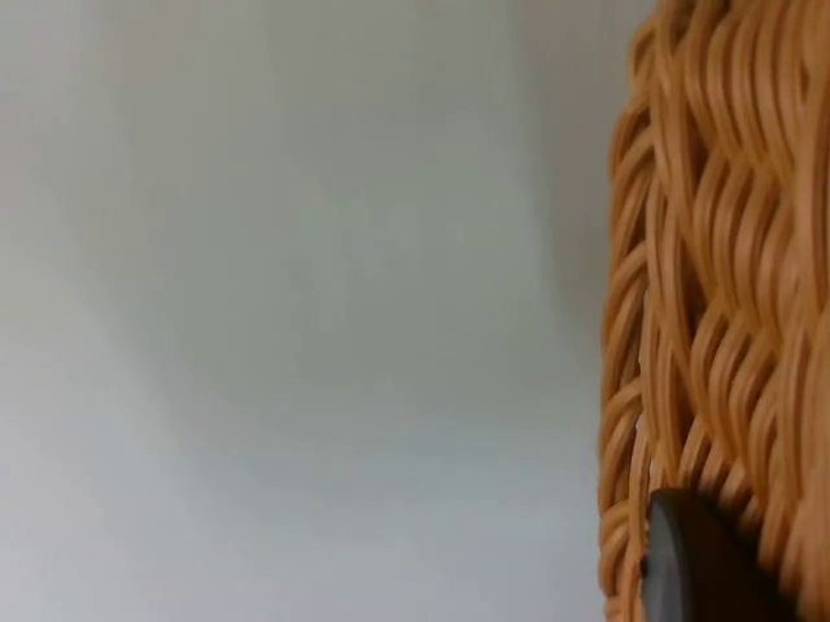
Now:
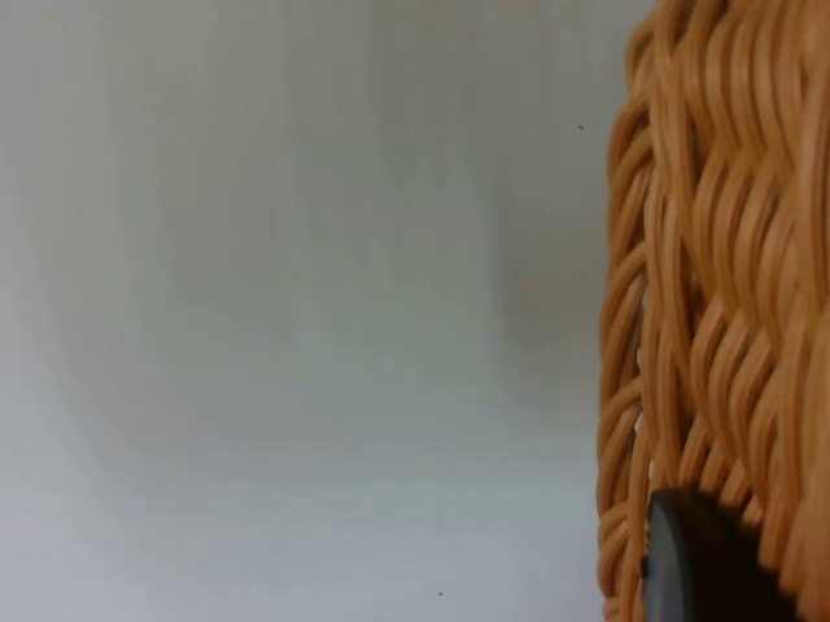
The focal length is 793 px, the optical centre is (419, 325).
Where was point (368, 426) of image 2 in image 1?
[313, 489]
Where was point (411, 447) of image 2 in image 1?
[361, 501]
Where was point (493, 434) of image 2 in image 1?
[448, 477]
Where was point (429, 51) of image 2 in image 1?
[314, 136]
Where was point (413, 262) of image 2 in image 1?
[332, 335]
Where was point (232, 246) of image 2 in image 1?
[145, 356]
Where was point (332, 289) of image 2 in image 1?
[253, 375]
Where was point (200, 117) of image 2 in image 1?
[90, 250]
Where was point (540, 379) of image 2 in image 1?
[492, 418]
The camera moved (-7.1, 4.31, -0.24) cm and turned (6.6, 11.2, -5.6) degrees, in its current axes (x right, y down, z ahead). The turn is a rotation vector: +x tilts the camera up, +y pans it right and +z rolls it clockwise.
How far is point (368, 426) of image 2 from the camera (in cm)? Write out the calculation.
In image 1: (313, 489)
Lens distortion: small
Without the rotation = (313, 489) rotated by (-6.6, -11.2, 5.6) degrees = (121, 578)
Disparity in x = 121 − 368 = -247 px
Pixels from centre = 121 − 419 = -298 px
Depth = (focal length × move right − pixels from centre × move ahead) ÷ disparity = (793 × (-7.1) − (-298) × (-0.24)) ÷ (-247) = (-5630.3 − 71.52) ÷ (-247) = -5701.82 ÷ (-247) = 23.1 cm
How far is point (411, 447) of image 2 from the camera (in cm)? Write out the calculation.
In image 1: (361, 501)
Lens distortion: small
Without the rotation = (361, 501) rotated by (-6.6, -11.2, 5.6) degrees = (173, 594)
Disparity in x = 173 − 411 = -238 px
Pixels from centre = 173 − 419 = -246 px
Depth = (focal length × move right − pixels from centre × move ahead) ÷ disparity = (793 × (-7.1) − (-246) × (-0.24)) ÷ (-238) = (-5630.3 − 59.04) ÷ (-238) = -5689.34 ÷ (-238) = 23.9 cm
